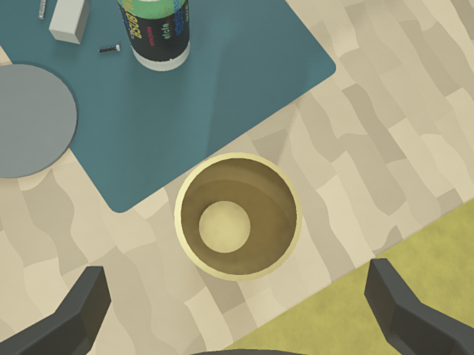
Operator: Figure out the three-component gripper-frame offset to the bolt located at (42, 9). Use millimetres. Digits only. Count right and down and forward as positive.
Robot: -165, -93, +233
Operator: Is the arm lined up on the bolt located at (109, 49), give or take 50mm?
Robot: no
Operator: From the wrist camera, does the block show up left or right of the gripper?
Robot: left
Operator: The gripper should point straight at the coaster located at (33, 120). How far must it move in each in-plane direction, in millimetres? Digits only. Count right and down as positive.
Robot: -161, -13
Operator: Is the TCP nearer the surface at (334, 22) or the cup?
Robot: cup
